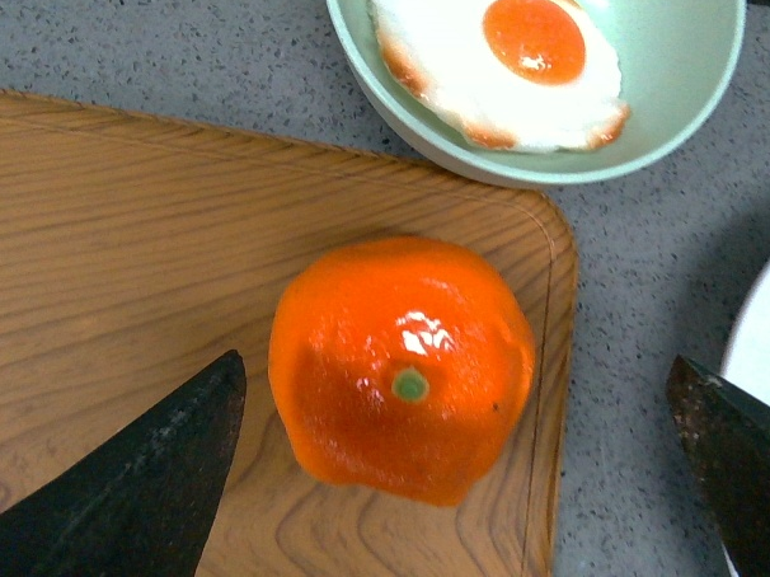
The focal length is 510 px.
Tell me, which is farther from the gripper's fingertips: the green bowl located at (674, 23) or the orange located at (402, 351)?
green bowl
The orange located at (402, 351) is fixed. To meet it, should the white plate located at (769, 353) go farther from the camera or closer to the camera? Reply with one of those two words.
closer
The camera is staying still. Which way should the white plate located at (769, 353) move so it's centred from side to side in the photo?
left
